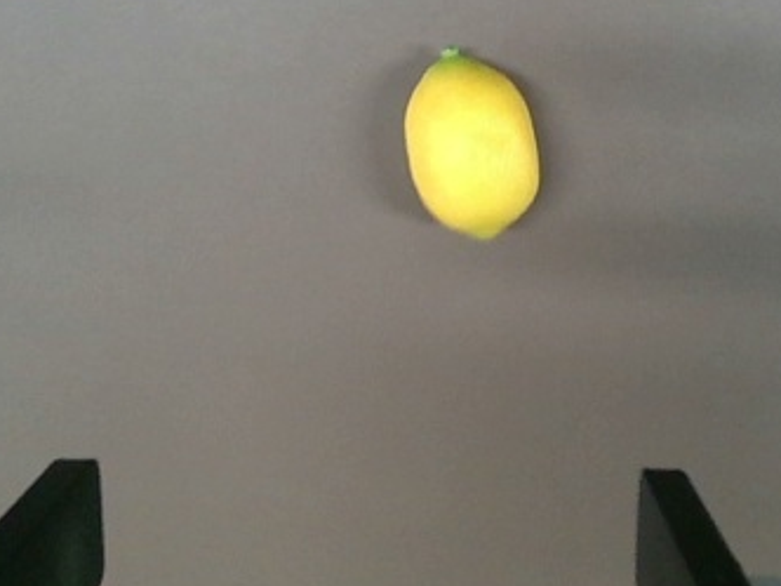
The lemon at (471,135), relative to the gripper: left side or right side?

Right.

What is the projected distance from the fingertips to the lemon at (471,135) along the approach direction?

0.264m.

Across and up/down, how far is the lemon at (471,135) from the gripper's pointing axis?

0.030m right, 0.054m up.

